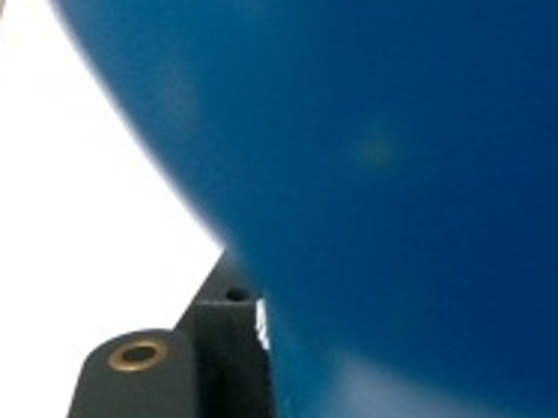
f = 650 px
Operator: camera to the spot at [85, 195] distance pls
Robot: Estimated at 23.5 centimeters.
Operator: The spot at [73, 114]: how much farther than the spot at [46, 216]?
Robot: I'd say 3.9 centimeters.
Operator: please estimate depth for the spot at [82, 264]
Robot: 21.3 centimeters from the camera.
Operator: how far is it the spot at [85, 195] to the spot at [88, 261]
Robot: About 3.1 centimeters, straight-line.
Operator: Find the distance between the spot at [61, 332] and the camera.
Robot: 19.5 centimeters, roughly.
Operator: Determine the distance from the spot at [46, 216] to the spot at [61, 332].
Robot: They're about 5.0 centimeters apart.
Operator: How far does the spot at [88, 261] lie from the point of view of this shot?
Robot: That's 21.3 centimeters.
